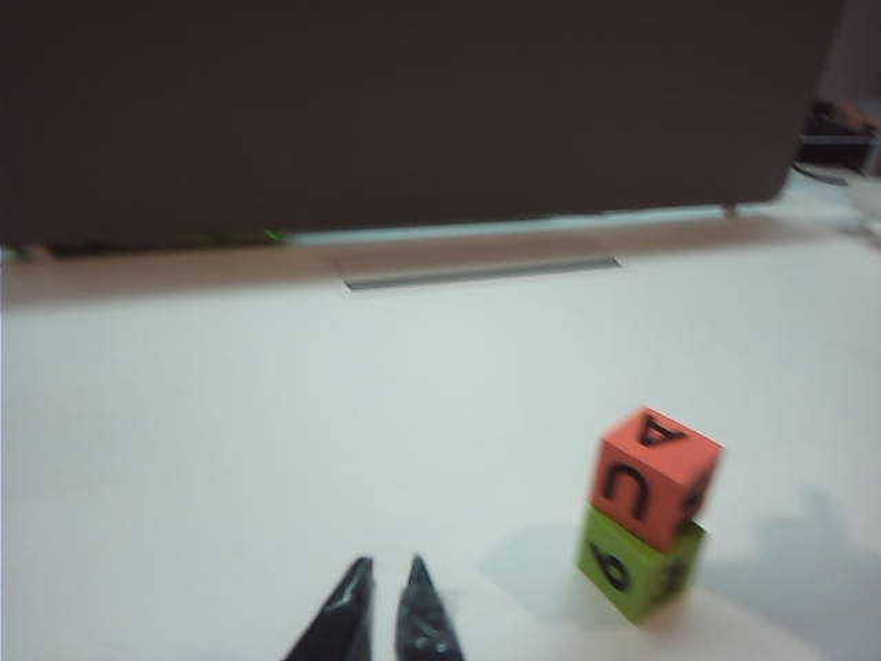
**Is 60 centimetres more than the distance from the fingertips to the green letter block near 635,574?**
Yes.

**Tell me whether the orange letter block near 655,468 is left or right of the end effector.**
right

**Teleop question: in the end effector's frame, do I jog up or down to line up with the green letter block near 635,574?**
down

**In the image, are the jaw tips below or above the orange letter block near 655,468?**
Below.

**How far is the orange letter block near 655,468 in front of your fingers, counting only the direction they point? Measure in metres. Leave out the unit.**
0.197

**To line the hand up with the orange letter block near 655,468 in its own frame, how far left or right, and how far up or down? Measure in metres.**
right by 0.117 / down by 0.149

